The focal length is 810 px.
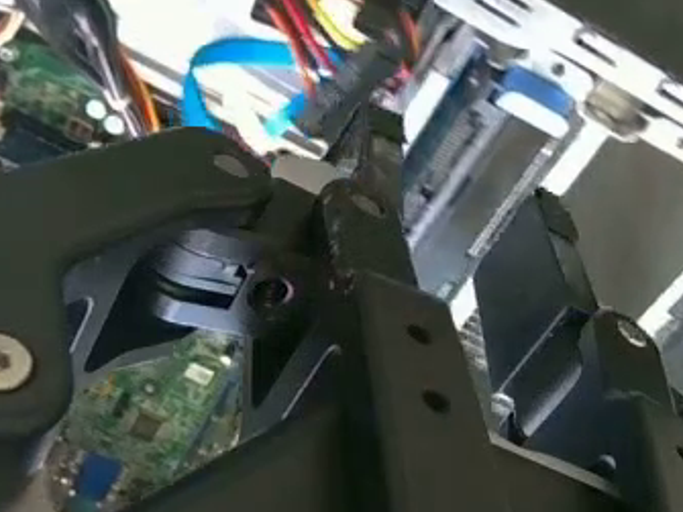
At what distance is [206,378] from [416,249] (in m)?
0.248

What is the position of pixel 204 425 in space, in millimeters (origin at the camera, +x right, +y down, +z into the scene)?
(-76, 94, 460)

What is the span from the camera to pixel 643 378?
113 mm

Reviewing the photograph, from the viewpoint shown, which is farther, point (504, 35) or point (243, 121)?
point (243, 121)

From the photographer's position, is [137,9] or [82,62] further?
[137,9]

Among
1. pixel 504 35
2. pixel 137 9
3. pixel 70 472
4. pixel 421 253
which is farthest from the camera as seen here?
pixel 70 472

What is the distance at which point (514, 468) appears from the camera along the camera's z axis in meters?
0.091

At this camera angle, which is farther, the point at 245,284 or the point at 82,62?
the point at 82,62

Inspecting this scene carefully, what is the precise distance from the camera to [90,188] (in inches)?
3.83

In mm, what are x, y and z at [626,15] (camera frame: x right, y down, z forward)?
(58, -49, 158)

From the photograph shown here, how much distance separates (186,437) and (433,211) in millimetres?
300

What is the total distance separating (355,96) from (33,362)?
99 millimetres

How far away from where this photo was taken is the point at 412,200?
211mm

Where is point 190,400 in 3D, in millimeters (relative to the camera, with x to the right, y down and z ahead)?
(-82, 79, 451)

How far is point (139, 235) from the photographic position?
96 millimetres

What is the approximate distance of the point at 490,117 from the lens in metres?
0.195

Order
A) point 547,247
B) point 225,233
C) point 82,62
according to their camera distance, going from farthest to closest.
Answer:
point 82,62, point 547,247, point 225,233

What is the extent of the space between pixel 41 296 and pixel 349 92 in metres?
0.091

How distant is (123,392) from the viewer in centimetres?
45.1

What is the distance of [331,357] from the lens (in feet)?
0.317

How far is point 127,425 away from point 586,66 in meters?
0.368

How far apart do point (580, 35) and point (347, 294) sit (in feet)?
0.322

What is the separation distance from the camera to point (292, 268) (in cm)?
11.1
